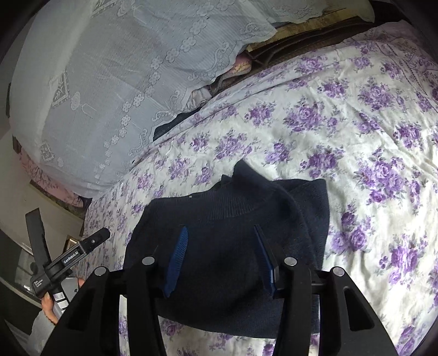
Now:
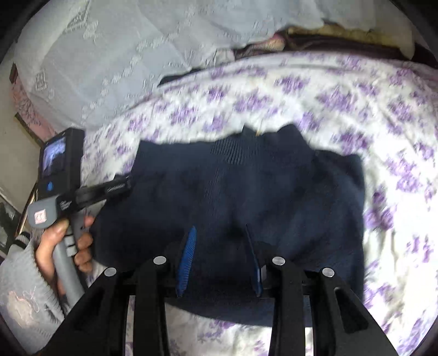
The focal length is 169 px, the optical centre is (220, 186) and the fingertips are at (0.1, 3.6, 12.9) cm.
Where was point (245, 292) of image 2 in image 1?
[236, 313]
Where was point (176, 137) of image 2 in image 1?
[177, 191]
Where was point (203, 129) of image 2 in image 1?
[196, 181]
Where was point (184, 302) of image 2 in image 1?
[195, 321]
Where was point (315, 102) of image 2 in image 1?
[284, 127]
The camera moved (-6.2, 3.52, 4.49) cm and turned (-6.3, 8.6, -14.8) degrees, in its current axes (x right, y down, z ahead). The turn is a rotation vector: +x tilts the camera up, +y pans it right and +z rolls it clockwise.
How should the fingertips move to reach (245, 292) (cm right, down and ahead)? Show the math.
In image 1: (236, 313)
Lens distortion: too large to triangulate
Depth by eye ≈ 11.4 cm
Right of the camera ≈ 2.0 cm
Down from the camera ≈ 8.4 cm
From the fingertips = (right, down, depth) - fingertips = (2.0, 8.4, 11.4) - (0.1, 3.6, 12.9) = (1.9, 4.8, -1.5) cm
Between the fingers? no
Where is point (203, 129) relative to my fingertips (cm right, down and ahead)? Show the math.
In image 1: (196, 181)
Lens distortion: small
With the camera's turn undone = (196, 181) rotated by (6.3, -8.6, 14.8) degrees = (174, 152)
Parallax in x = 174 - 203 = -29 px
Pixels from centre = 174 - 220 = -46 px
Depth = (focal length × move right - pixels from centre × move ahead) / parallax = (169 × (-6.2) - (-46) × 4.49) / (-29) = (-1047.8 - (-206.54)) / (-29) = -841.26 / (-29) = 29.0 cm
Right of the camera ≈ -3.0 cm
Down from the camera ≈ -10.1 cm
From the fingertips = (right, down, depth) - fingertips = (-3.0, -10.1, 29.0) - (0.1, 3.6, 12.9) = (-3.1, -13.7, 16.1) cm
Between the fingers? no
